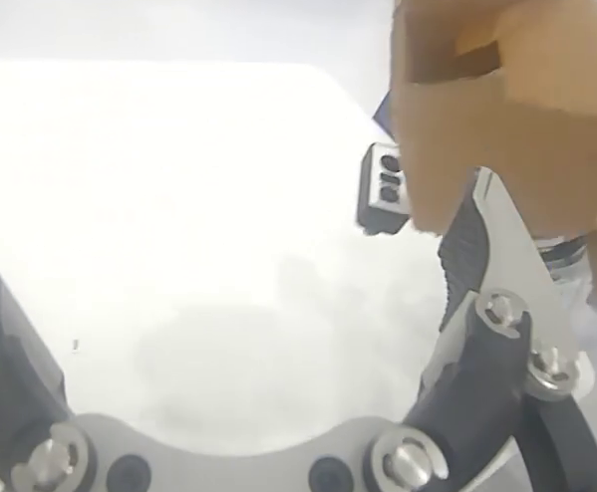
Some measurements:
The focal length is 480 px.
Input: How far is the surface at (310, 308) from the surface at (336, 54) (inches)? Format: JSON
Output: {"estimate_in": 92.4}
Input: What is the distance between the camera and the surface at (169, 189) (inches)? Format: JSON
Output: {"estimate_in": 19.5}
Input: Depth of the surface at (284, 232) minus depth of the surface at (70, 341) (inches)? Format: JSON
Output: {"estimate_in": 6.5}
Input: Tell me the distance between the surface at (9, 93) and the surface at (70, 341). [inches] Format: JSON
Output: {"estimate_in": 12.3}
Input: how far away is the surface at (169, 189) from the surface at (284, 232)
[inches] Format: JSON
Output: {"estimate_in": 5.2}
